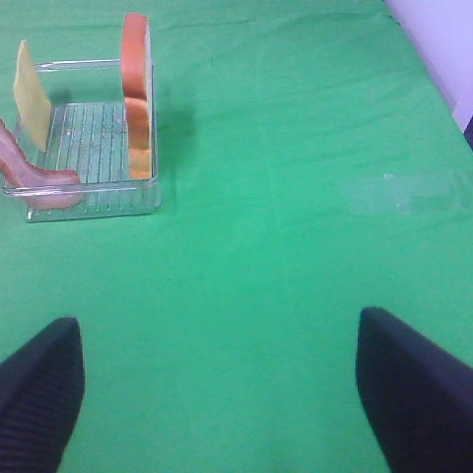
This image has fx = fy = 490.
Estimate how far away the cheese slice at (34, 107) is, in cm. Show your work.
Physical size ≈ 9.8 cm
Opposite edges: (17, 51), (47, 148)
Apparent size = sqrt((47 - 17)^2 + (148 - 51)^2) = 102 px
Distance = focal length * physical size / apparent size = 490 * 9.8 / 102 = 47.1 cm
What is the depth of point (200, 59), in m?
0.626
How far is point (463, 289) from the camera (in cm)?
41.3
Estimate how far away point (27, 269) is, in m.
0.423
